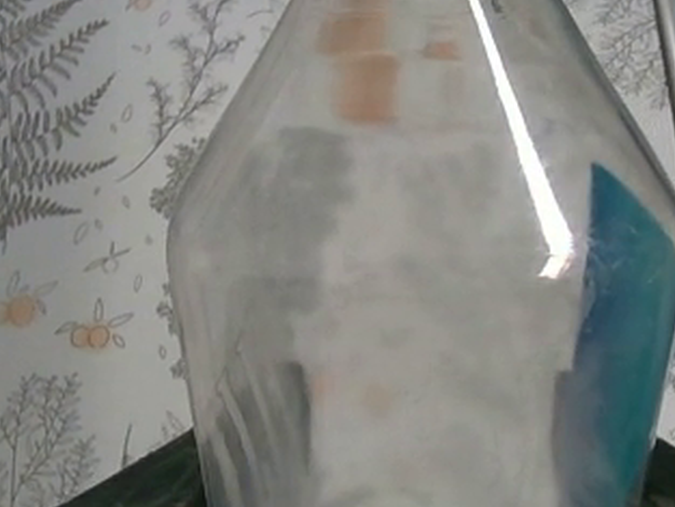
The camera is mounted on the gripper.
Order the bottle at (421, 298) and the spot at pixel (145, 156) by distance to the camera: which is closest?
The bottle at (421, 298).
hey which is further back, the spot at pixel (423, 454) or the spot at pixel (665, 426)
The spot at pixel (665, 426).
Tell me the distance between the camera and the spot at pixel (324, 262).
7.4 cm.
